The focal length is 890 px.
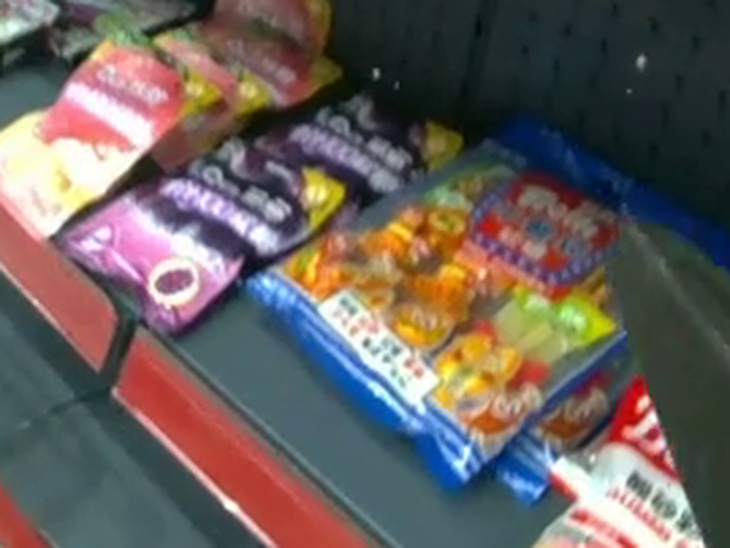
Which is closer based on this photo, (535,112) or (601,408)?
(601,408)

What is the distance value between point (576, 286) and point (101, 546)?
1.824 ft

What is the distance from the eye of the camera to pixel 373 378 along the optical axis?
0.461m

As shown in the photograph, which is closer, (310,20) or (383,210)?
(383,210)

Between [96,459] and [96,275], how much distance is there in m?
0.439

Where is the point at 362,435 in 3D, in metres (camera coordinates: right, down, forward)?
(-0.002, 0.083, 0.469)

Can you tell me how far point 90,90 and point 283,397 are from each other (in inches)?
11.16

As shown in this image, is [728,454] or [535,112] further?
[535,112]

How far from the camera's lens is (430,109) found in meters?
0.691

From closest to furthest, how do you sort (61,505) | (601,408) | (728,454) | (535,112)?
(728,454), (601,408), (535,112), (61,505)

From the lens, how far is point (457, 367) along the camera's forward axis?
0.461 meters

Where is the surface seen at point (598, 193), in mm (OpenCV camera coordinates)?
(137, -48, 576)

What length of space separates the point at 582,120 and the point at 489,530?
0.935 ft

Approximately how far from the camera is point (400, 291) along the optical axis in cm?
49.5

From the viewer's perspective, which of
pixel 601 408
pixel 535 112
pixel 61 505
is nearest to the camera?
pixel 601 408

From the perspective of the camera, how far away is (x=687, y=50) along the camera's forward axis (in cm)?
53.9

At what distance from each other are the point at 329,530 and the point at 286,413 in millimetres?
67

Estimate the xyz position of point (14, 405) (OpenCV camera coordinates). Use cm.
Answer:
(-38.1, 14.6, 93.4)

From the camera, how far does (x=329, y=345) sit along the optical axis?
47.4 centimetres

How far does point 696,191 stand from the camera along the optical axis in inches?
22.79

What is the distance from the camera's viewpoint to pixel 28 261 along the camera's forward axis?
21.96 inches

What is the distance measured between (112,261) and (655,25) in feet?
1.110

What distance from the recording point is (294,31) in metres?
0.728
